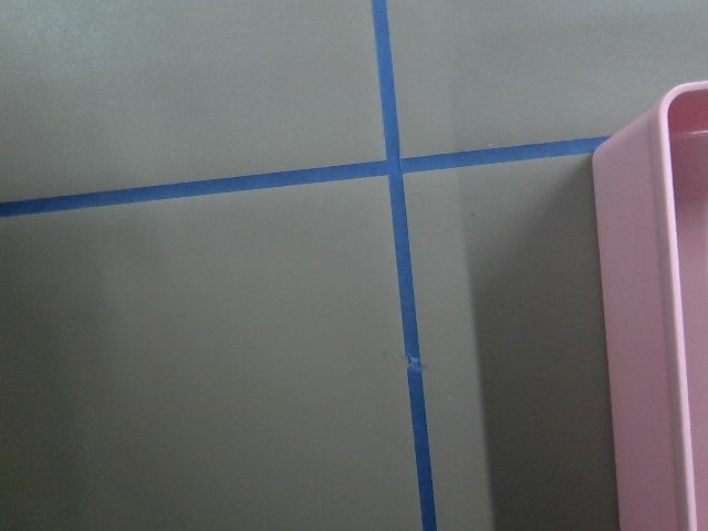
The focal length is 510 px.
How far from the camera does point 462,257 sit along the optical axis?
35.2cm

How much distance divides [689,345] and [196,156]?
35.8 cm

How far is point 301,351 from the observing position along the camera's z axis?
1.184 ft

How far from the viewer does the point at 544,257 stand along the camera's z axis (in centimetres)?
34.9

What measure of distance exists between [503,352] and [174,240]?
0.794 feet

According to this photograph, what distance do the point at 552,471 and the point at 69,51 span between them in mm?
447

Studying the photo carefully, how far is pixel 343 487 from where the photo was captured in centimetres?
36.4

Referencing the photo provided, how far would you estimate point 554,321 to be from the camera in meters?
0.35

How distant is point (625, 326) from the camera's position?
1.021 ft

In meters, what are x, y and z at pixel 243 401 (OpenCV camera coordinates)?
(-0.078, 0.094, 0.365)

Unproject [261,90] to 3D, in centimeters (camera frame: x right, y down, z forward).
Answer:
(-6.4, -12.3, 35.3)

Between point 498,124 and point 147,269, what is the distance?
0.26 metres

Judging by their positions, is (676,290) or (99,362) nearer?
(676,290)

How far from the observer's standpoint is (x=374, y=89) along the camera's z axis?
35.0 centimetres

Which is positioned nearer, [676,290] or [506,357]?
[676,290]

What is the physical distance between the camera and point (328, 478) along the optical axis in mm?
364

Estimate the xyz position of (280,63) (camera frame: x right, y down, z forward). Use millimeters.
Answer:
(-51, -140, 352)

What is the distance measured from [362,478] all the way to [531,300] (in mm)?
171

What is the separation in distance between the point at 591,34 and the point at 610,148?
0.09 meters

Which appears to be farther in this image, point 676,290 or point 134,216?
point 134,216

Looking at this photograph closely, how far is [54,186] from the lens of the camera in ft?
1.19
